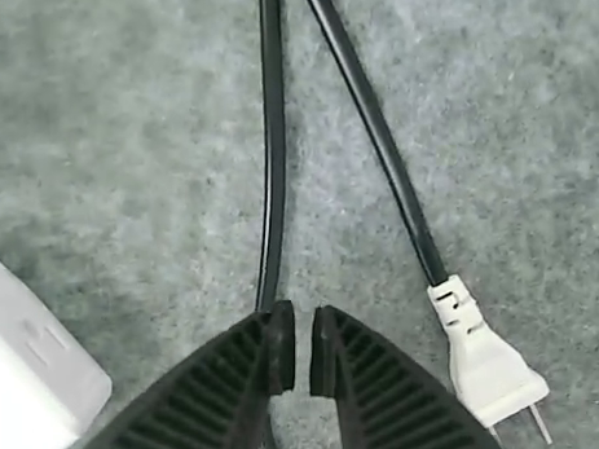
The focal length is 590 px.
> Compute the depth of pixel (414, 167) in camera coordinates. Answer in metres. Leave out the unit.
0.155
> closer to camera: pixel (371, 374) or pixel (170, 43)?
pixel (371, 374)
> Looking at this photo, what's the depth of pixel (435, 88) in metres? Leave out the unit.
0.153
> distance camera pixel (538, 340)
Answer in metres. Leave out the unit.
0.165
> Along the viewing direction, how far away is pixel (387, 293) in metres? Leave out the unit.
0.159
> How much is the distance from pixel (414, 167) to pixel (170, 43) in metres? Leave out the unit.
0.070
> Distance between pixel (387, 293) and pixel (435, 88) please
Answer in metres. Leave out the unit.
0.056
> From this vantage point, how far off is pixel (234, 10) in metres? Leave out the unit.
0.147
